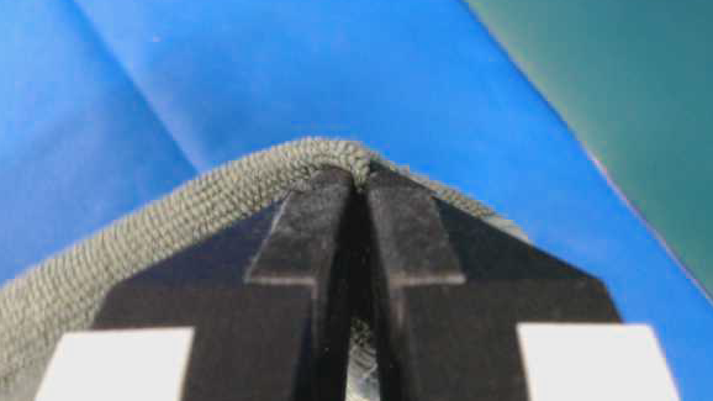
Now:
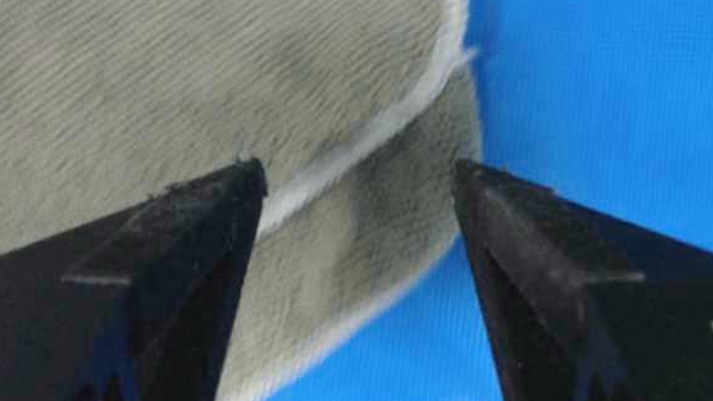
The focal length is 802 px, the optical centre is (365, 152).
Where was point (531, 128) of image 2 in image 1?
out of view
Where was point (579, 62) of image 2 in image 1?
out of view
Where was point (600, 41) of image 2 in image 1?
out of view
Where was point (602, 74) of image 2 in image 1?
out of view
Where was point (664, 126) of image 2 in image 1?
out of view
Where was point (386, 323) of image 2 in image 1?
out of view
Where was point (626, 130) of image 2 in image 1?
out of view
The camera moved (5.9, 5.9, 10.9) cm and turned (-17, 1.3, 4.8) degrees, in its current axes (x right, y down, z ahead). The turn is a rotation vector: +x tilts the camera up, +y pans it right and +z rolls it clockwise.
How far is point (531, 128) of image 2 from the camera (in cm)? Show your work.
In image 1: out of view, so can't triangulate
Depth by eye ~ 20.3 cm
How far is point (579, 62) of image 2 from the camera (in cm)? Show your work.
In image 1: out of view, so can't triangulate
Depth by eye ~ 20.4 cm
